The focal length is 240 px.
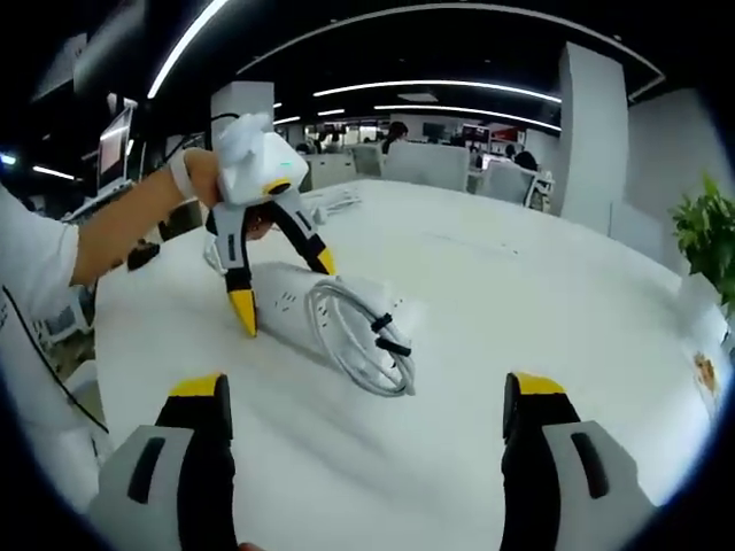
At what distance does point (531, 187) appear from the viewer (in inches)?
58.99

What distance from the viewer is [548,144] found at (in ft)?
10.423

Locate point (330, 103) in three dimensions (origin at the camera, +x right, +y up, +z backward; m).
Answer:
(-0.806, 3.731, -4.319)

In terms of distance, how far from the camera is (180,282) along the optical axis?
0.301 metres

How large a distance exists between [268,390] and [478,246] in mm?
412

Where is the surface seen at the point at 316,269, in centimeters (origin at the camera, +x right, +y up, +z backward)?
(-5.9, 0.6, -28.0)

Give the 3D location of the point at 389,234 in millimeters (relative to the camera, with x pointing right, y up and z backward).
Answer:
(43, 75, -457)

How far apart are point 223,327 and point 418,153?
3.984 feet

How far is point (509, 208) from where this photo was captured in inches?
28.86

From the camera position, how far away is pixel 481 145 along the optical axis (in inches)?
158.55

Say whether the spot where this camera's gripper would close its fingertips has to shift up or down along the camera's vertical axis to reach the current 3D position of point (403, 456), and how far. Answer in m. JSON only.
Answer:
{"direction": "down", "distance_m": 0.063}

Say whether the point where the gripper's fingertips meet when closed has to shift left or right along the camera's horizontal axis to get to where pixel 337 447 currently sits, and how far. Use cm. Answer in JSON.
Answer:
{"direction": "left", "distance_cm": 3.1}

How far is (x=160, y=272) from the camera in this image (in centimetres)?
32.6

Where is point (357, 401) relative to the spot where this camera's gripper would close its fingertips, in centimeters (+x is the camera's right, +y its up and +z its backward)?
(-1.8, -4.0, -3.6)

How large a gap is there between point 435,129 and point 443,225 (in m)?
4.872

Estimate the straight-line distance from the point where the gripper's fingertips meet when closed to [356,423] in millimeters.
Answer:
56

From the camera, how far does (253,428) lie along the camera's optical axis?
0.135 meters

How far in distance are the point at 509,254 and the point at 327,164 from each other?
284.6cm

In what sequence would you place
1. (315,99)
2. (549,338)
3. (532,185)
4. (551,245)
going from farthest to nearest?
(315,99) → (532,185) → (551,245) → (549,338)

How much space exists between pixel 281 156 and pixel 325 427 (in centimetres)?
21.2

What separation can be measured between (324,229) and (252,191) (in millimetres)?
308

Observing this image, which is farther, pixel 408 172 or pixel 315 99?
pixel 315 99

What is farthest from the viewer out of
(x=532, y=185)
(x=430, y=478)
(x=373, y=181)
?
(x=532, y=185)

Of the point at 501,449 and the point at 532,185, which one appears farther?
the point at 532,185

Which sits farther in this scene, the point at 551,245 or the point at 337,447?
the point at 551,245

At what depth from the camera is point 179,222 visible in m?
1.495

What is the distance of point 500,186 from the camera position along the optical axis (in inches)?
62.27
